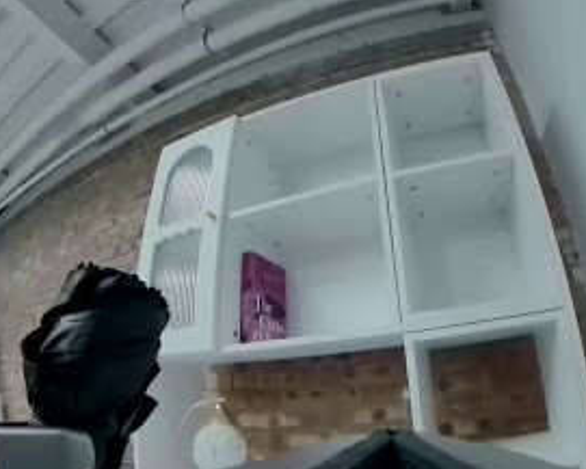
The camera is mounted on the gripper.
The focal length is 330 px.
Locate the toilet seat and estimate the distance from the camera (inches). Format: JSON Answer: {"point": null, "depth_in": null}
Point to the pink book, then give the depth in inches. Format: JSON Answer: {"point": [264, 297], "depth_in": 35.1}
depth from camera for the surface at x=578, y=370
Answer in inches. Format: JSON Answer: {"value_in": 14.5}
